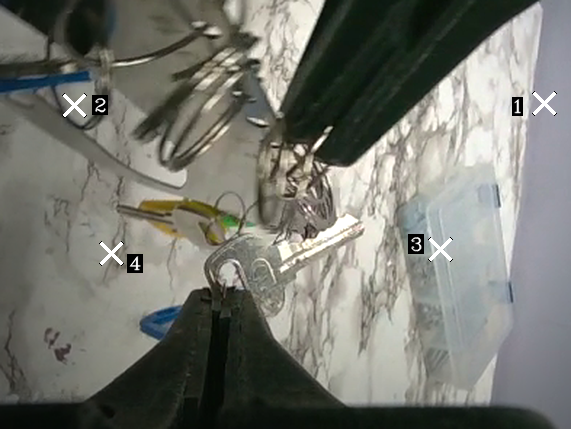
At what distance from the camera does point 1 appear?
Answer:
About 83.5 cm
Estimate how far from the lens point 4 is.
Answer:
About 31.3 cm
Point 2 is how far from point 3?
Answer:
About 36.6 cm
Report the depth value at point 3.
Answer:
About 54.1 cm
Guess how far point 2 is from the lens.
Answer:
About 29.5 cm
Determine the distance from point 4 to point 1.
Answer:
About 72.2 cm
